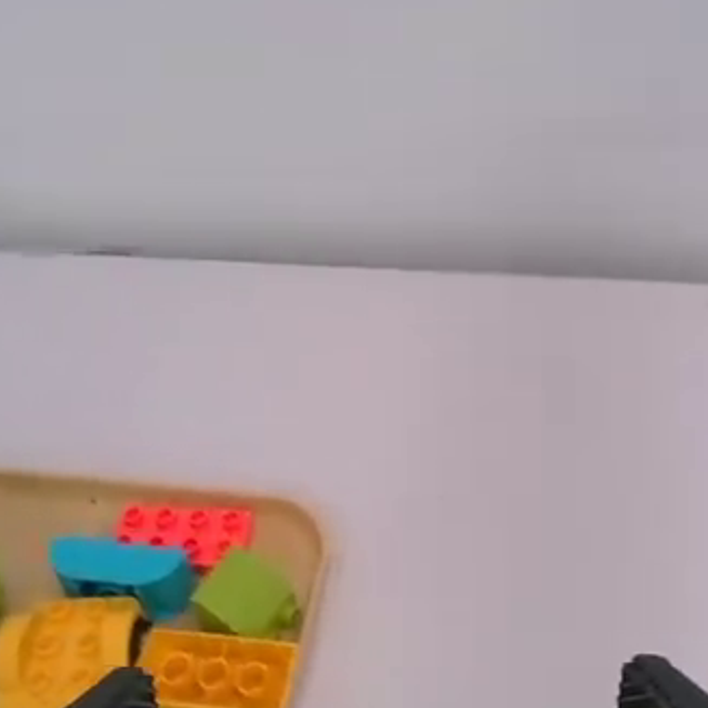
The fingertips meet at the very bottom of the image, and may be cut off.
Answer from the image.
Does the orange brick seen at (217,676) sit on the left-hand side of the gripper in this picture?
(A) No (B) Yes
(B)
Give the along-axis distance from the fingertip plane to the orange brick seen at (217,676).
(A) 86 millimetres (B) 184 millimetres
(B)
From the wrist camera, does the red brick seen at (185,533) show up left or right of the gripper?
(A) left (B) right
(A)
